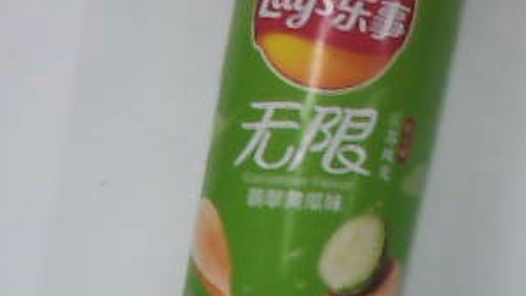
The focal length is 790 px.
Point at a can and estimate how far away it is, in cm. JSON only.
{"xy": [310, 223], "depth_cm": 21.0}
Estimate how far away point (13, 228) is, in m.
0.298
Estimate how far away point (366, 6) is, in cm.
20.7
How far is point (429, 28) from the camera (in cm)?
21.6
